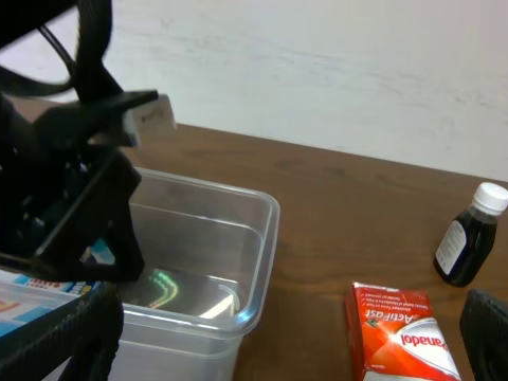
Which ways, and how much each, should the gripper shift so its fingertips land on the red ActiFast box at (398, 345)? In centimeters, please.
7.7 right, 13.5 down and 10.7 forward

left or right of the jaws: the white cap at (492, 196)
right

If the hand keeps moving straight where it points, how far until the fingertips are level with the white cap at (492, 196)? In centimeters, please. Number only.
22.4

